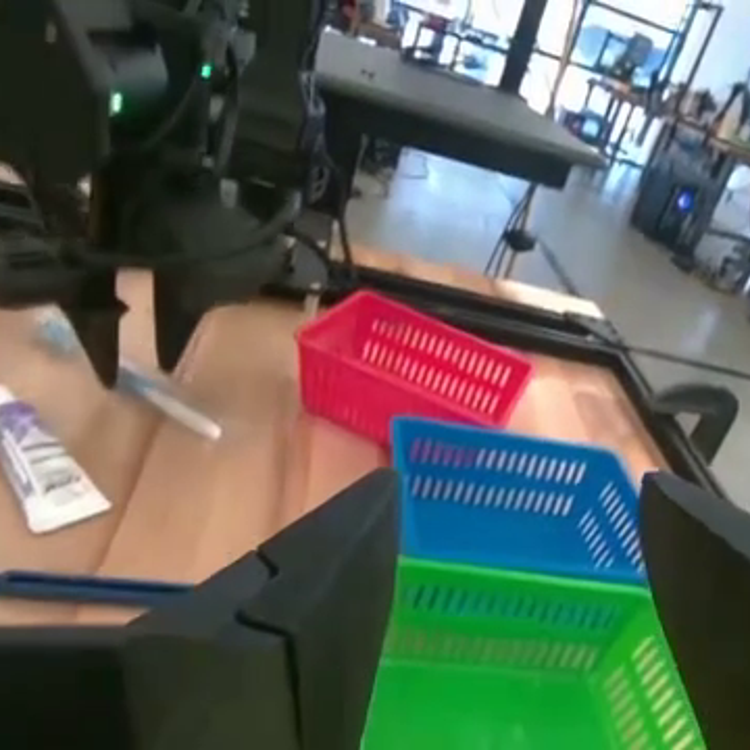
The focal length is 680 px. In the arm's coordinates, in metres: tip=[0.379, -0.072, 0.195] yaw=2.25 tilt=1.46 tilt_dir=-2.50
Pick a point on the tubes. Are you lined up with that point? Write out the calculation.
Tubes: at (30, 459)
Where the gripper would land if lowered vertically: below the image
Offset right in the image ≈ -0.186 m
Offset up in the image ≈ 0.195 m
Image right, in the arm's axes = (cos(yaw), sin(yaw)) = (cos(2.25), sin(2.25)) = (-0.628, 0.778)
Image up, in the arm's axes = (-sin(yaw), cos(yaw)) = (-0.778, -0.628)
Move = offset right × image right + offset up × image up = -0.186 × (-0.628, 0.778) + 0.195 × (-0.778, -0.628) = (-0.035, -0.267) m
New position = tip + move = (0.379, -0.072) + (-0.035, -0.267) = (0.344, -0.339) m
Length of the move = √((-0.035)² + (-0.267)²) = 0.269 m
Lined up (within 0.02 m)? 0.269 ≥ 0.02, so no
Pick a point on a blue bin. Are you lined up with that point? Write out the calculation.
Blue bin: at (509, 501)
Where the gripper would land if lowered vertically: below the image
Offset right in the image ≈ 0.077 m
Offset up in the image ≈ 0.267 m
Image right, in the arm's axes = (cos(yaw), sin(yaw)) = (cos(2.25), sin(2.25)) = (-0.628, 0.778)
Image up, in the arm's axes = (-sin(yaw), cos(yaw)) = (-0.778, -0.628)
Move = offset right × image right + offset up × image up = 0.077 × (-0.628, 0.778) + 0.267 × (-0.778, -0.628) = (-0.256, -0.108) m
New position = tip + move = (0.379, -0.072) + (-0.256, -0.108) = (0.123, -0.180) m
Length of the move = √((-0.256)² + (-0.108)²) = 0.278 m
Lined up (within 0.02 m)? 0.278 ≥ 0.02, so no
